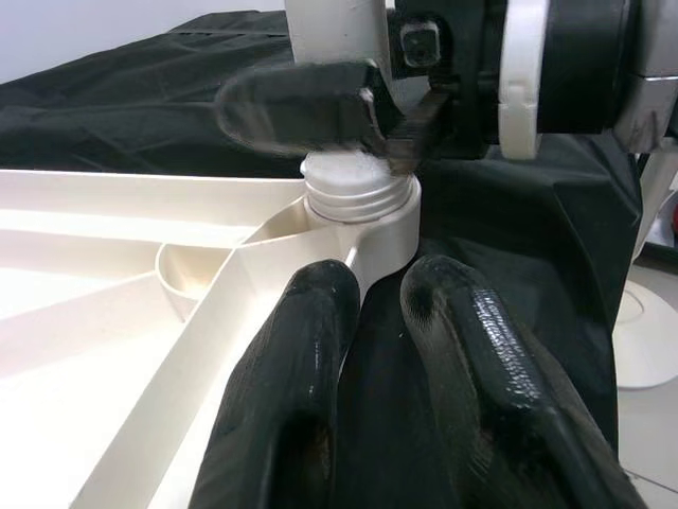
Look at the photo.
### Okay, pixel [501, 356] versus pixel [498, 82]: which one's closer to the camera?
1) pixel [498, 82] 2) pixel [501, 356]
2)

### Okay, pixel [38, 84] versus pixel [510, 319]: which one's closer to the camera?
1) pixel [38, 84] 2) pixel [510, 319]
2)

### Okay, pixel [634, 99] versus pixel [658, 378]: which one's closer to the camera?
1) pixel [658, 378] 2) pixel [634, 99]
2)

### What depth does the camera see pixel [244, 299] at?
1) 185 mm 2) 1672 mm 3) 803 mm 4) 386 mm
1)

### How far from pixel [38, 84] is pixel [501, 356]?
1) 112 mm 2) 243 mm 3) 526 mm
3)

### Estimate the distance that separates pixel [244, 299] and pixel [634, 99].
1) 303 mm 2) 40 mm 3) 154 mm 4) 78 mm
3)

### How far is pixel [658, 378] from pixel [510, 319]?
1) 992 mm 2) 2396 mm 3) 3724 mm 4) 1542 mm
1)

